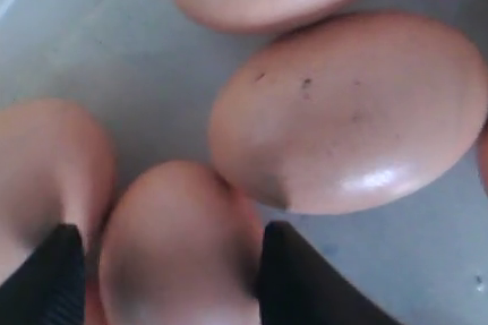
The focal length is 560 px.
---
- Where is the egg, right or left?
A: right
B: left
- A
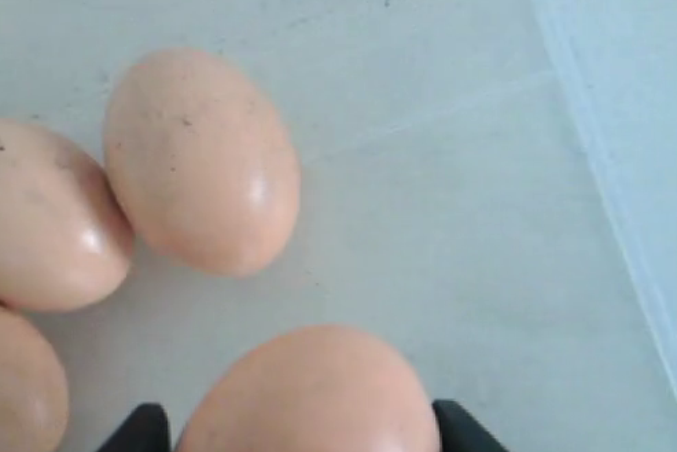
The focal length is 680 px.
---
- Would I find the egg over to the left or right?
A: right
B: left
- B
